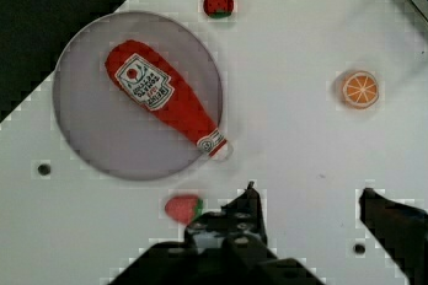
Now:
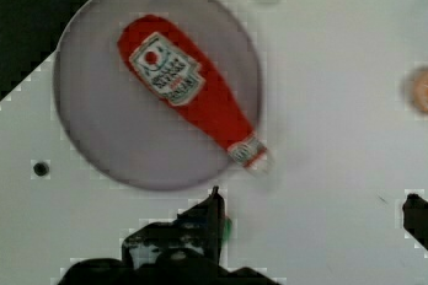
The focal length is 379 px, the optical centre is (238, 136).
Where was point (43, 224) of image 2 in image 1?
[121, 211]
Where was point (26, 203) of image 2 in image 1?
[106, 195]
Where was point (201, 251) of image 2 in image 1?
on the gripper
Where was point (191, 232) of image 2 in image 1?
on the gripper
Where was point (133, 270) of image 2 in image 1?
on the gripper
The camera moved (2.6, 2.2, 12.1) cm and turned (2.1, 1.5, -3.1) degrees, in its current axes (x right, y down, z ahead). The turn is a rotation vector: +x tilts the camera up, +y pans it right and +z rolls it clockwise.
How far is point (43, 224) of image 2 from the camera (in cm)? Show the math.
Same point in image 1: (121, 211)
Lens distortion: small
Without the rotation = (121, 211) rotated by (-2.1, -1.5, 3.1) degrees = (105, 219)
Parallax in x = 105 - 43 = 62 px
Pixels from centre = 105 - 238 = -133 px
Depth = (focal length * move right - pixels from centre * move ahead) / parallax = (379 * 2.6 - (-133) * 12.1) / 62 = (985.4 - (-1609.3)) / 62 = 2594.7 / 62 = 41.8 cm
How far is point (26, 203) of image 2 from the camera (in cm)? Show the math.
Same point in image 1: (106, 195)
Lens distortion: small
Without the rotation = (106, 195) rotated by (-2.1, -1.5, 3.1) degrees = (90, 202)
Parallax in x = 90 - 26 = 64 px
Pixels from centre = 90 - 238 = -148 px
Depth = (focal length * move right - pixels from centre * move ahead) / parallax = (379 * 2.6 - (-148) * 12.1) / 64 = (985.4 - (-1790.8)) / 64 = 2776.2 / 64 = 43.4 cm
